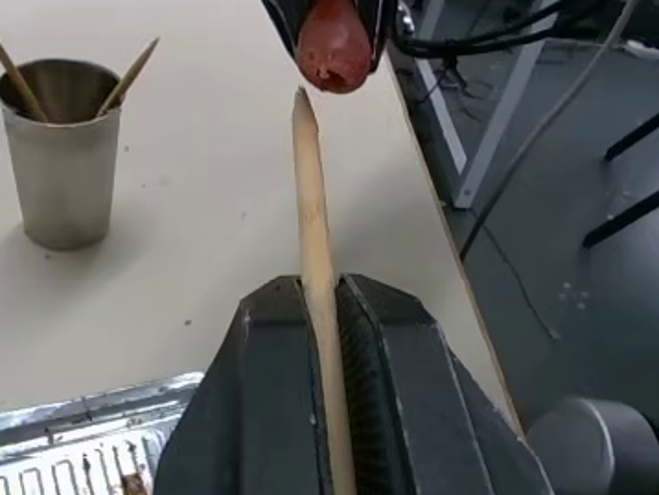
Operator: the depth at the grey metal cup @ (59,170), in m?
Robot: Its depth is about 0.345 m.
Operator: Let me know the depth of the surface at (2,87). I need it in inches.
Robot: I'd estimate 13.6 in.
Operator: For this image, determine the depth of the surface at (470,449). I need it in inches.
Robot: 2.5 in from the camera.
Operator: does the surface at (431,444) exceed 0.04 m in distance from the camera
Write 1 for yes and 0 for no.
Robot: 1
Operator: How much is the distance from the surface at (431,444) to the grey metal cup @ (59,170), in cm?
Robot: Best guess: 31.9 cm.
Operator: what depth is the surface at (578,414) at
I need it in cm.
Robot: 51.8 cm from the camera.
